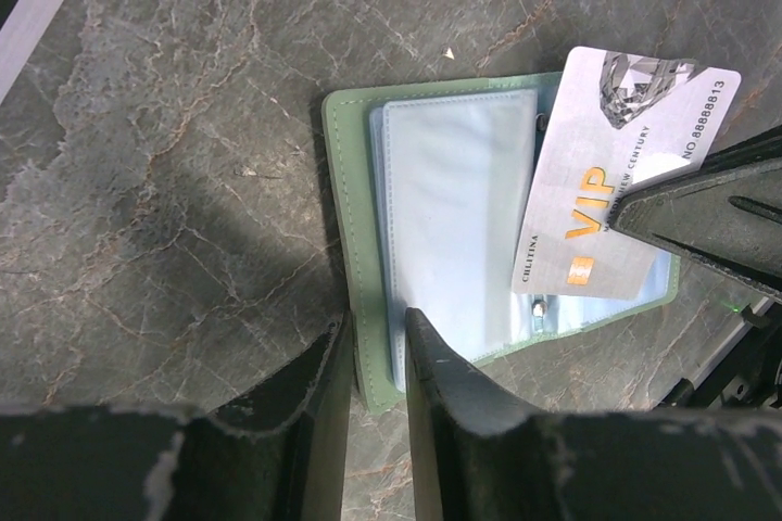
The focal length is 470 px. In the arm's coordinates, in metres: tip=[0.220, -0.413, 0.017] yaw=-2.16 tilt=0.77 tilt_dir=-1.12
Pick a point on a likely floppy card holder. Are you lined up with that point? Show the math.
Likely floppy card holder: pixel (431, 194)
Where the gripper would land if lowered straight down: (370, 316)
Offset right in the picture ≈ 0.020 m
Offset up in the picture ≈ 0.039 m
Picture right, in the arm's axes = (cos(yaw), sin(yaw)) = (cos(-2.16), sin(-2.16)) = (-0.556, -0.831)
Picture up, in the arm's axes = (-sin(yaw), cos(yaw)) = (0.831, -0.556)
Move = offset right × picture right + offset up × picture up = 0.020 × (-0.556, -0.831) + 0.039 × (0.831, -0.556) = (0.021, -0.038) m
Goal = tip + move = (0.220, -0.413) + (0.021, -0.038) = (0.241, -0.451) m
Length of the move = √(0.021² + (-0.038)²) = 0.043 m
Lined up (within 0.02 m)? 0.043 ≥ 0.02, so no
